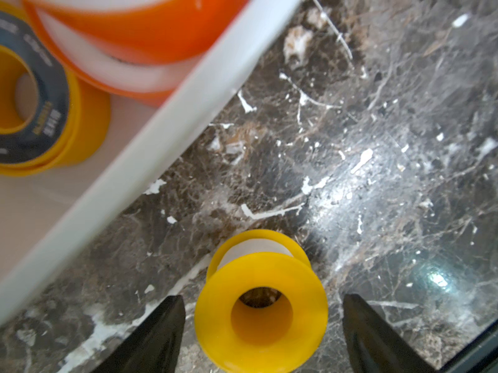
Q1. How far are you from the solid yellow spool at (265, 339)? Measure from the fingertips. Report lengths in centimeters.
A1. roughly 1.5 centimeters

